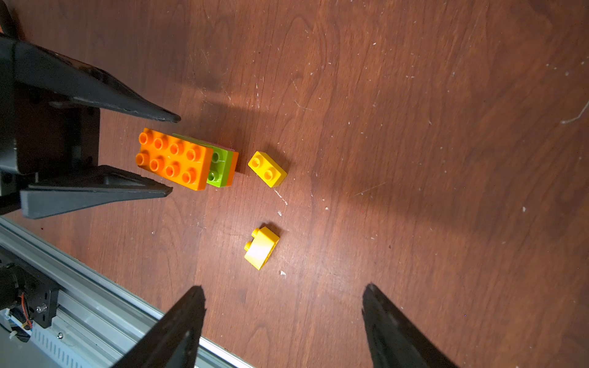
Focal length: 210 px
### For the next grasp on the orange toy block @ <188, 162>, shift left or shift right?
left

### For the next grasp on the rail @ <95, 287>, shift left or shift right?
left

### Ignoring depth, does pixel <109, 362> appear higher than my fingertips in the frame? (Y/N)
N

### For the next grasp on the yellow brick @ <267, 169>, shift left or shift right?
left

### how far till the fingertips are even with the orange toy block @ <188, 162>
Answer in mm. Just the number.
86

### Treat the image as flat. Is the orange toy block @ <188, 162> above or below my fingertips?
above

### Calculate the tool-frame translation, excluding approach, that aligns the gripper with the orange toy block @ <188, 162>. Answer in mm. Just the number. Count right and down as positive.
(-76, -27)

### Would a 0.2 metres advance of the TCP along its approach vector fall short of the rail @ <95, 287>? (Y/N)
N

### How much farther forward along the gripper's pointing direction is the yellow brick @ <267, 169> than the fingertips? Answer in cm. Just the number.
10.5

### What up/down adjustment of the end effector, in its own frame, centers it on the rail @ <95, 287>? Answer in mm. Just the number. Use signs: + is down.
183

